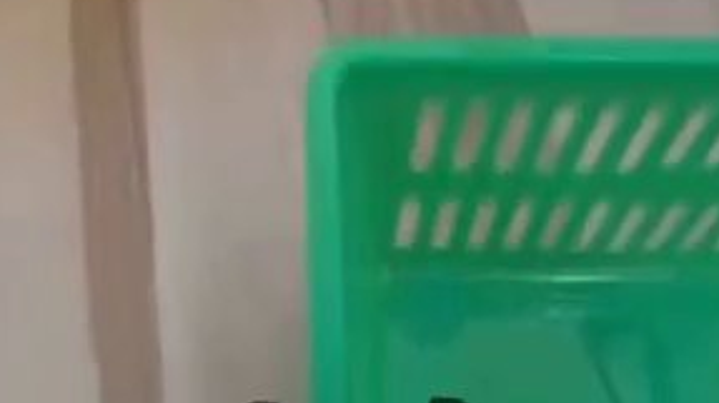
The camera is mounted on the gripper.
estimated depth of the spot at pixel (31, 28) (centimeters) ... 19.0
line length the spot at pixel (419, 11) to the spot at pixel (567, 274) (centimeters) ... 7.2
Euclidean the spot at pixel (447, 11)–the spot at pixel (66, 324) (centimeters) ... 11.3
the spot at pixel (31, 331) depth from viewpoint (centimeters) ... 15.6
